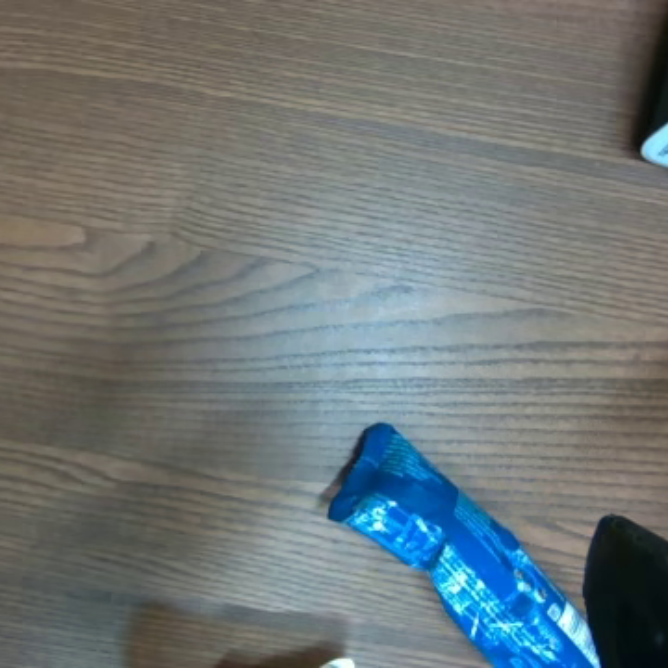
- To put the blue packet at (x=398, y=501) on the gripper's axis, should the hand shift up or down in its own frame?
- down
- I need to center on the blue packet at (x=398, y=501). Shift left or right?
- right
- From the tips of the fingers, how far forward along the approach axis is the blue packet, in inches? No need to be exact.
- 7 in
